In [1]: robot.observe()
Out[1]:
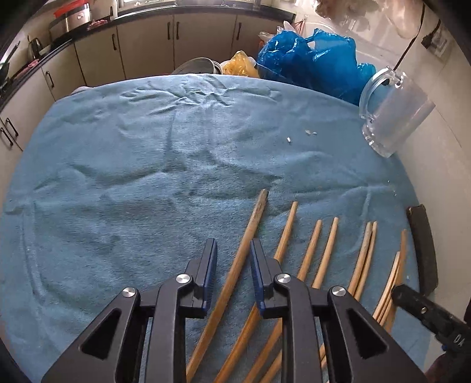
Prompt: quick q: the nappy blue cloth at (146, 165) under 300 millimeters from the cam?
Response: yes

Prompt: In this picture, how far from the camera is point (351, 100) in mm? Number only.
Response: 361

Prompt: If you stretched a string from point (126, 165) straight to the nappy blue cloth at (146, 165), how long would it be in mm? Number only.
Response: 22

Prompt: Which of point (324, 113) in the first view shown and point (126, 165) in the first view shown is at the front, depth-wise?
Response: point (126, 165) in the first view shown

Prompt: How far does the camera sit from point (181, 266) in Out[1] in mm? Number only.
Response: 121

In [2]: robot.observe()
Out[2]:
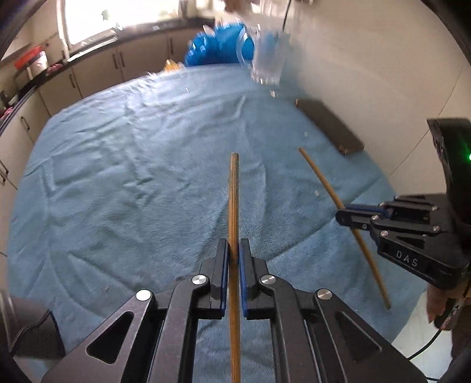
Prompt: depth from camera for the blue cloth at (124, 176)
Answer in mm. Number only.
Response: 199

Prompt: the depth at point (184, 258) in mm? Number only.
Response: 160

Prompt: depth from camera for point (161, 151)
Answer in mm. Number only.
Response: 227

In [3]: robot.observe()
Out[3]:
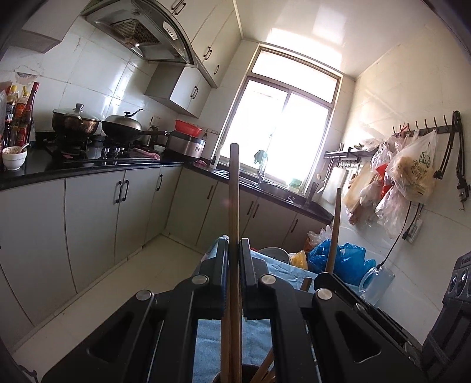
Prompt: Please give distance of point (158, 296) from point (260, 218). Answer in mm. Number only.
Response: 1491

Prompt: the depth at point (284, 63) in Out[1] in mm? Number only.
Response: 403

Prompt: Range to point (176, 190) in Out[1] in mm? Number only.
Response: 147

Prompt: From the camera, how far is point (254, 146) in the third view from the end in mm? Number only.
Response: 182

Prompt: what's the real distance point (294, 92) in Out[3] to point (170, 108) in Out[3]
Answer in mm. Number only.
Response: 1476

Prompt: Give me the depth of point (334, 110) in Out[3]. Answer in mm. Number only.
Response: 1739

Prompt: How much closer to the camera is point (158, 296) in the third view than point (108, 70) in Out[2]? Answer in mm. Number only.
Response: 733

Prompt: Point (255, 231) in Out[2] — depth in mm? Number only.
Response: 183

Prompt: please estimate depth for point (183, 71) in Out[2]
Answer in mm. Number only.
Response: 382

